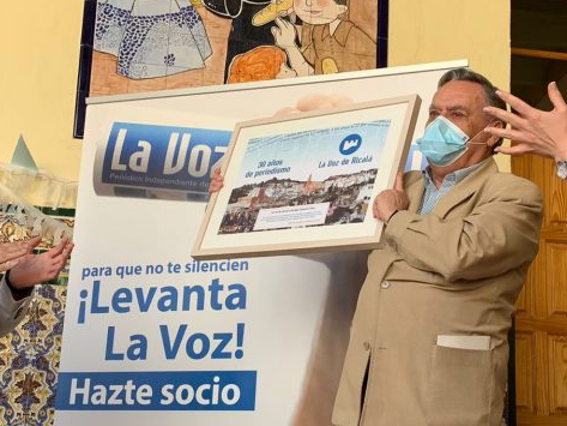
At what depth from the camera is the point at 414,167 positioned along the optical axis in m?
2.69

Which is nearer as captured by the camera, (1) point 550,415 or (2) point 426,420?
(2) point 426,420

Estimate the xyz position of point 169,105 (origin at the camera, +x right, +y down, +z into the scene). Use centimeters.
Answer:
(-37, -35, 299)

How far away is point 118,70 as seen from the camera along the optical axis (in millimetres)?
3857

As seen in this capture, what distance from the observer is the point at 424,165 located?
2.67 meters

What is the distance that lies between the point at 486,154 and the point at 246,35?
187 cm

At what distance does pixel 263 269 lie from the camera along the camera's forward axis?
9.23 feet

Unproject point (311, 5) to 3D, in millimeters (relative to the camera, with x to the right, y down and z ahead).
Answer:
(126, -918, 3992)

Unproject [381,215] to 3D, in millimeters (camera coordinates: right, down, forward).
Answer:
(244, 6, 2182)

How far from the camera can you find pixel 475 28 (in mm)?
4012

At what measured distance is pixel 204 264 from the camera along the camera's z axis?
2.87m

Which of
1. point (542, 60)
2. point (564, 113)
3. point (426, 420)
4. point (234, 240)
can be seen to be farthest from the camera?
point (542, 60)

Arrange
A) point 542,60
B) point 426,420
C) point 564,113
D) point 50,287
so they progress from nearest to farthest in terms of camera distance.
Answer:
point 564,113 < point 426,420 < point 50,287 < point 542,60

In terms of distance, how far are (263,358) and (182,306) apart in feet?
1.05

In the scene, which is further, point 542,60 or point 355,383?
point 542,60

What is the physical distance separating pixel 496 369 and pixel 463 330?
0.41 ft

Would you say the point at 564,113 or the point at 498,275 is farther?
the point at 498,275

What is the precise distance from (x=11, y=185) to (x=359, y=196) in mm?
1905

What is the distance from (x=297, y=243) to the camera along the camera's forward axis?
7.56ft

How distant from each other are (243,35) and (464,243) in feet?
7.12

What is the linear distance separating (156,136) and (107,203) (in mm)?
276

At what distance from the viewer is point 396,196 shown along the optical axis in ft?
7.24

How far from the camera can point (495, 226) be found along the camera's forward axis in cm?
206
